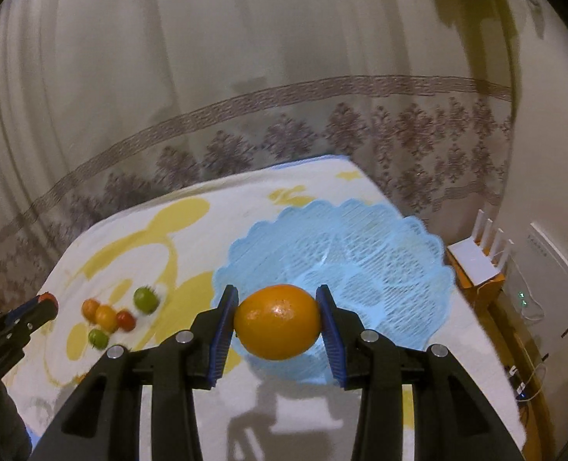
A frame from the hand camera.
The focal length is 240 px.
i need the depth for the spot at pixel column 310, row 48
Use mm. Depth: 432 millimeters.
What's the z-distance of the spot at pixel column 426, row 339 from the camera? Use mm. Somewhere near 133 millimeters.
How much deeper does the spot at pixel column 88, row 203 sit in the image than the spot at pixel column 208, row 76? Use mm. Just about 118 millimeters.
Give me the depth of the spot at pixel column 303, row 123. Use mm. Approximately 549 millimeters.
Could you check which is nearer to the camera, the spot at pixel column 167, row 131 or the spot at pixel column 405, row 65? The spot at pixel column 405, row 65 is the nearer one.
